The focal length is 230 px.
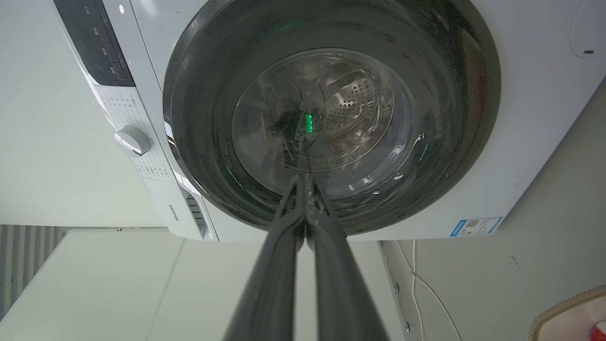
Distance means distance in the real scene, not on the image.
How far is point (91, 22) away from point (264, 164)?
33.4 cm

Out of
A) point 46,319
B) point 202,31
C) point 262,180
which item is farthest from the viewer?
point 46,319

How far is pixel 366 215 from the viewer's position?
48.2 cm

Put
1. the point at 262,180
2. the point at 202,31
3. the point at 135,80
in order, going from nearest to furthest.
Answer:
the point at 202,31 → the point at 135,80 → the point at 262,180

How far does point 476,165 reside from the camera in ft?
1.44

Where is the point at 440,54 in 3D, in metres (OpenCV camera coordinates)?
(0.174, -0.142, 0.285)

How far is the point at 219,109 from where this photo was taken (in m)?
0.34

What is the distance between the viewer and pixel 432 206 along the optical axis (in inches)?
19.65

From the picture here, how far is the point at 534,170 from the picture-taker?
1.493ft

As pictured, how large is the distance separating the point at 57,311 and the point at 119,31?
1.43 meters

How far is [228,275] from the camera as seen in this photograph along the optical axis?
1.17 m

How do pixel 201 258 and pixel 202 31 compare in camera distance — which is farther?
pixel 201 258

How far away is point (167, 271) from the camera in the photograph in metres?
1.17

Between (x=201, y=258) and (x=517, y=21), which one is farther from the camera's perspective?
(x=201, y=258)

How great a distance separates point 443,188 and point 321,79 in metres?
0.29

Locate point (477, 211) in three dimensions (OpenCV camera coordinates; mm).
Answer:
(401, 99, 518)

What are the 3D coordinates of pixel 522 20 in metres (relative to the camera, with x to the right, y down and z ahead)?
(0.302, -0.200, 0.297)

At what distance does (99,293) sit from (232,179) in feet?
4.07

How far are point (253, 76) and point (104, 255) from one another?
4.919 ft

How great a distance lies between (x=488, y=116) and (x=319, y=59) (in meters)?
0.25

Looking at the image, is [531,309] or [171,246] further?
[171,246]

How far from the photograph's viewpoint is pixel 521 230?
1.786 ft

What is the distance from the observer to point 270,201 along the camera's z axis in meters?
0.47
